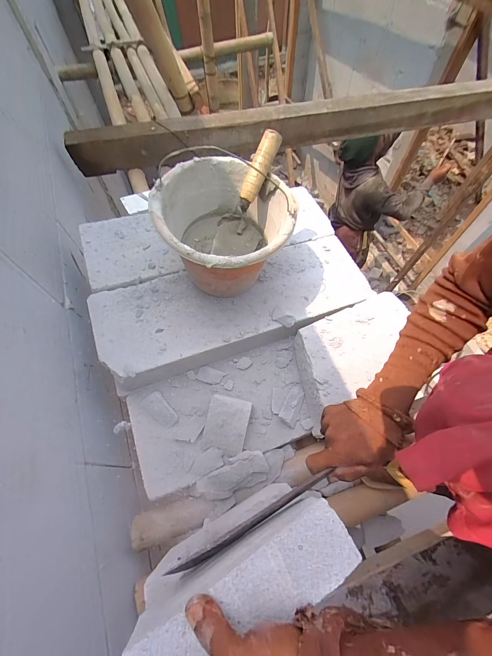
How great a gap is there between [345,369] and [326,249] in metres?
0.32

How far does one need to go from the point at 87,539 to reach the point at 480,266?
24.50 inches

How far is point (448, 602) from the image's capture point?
42.9cm

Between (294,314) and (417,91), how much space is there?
45.62 inches

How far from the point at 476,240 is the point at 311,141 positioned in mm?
1838

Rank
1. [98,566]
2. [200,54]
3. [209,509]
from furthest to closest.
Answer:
[200,54], [209,509], [98,566]

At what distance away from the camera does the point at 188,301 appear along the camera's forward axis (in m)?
0.59

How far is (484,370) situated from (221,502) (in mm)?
453

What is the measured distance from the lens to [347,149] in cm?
184.7

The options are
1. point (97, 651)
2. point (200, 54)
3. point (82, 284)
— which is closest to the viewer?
point (97, 651)

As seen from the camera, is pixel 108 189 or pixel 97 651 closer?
pixel 97 651

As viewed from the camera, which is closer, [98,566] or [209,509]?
[98,566]

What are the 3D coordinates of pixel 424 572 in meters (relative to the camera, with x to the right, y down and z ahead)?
(0.298, 0.410, 0.447)

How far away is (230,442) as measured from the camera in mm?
497

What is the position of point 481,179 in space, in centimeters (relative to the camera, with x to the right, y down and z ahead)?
(133.3, -83.2, 160.4)

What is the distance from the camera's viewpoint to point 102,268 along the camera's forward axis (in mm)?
608

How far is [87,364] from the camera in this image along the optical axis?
59.7 cm

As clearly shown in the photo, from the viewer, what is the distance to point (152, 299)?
586 millimetres

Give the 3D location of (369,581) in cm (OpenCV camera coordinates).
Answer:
(20.3, 41.9, 44.1)

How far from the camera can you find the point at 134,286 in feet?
1.96

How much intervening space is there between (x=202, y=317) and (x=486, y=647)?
531mm

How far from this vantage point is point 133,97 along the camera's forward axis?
50.18 inches

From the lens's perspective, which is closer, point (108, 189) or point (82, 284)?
point (82, 284)
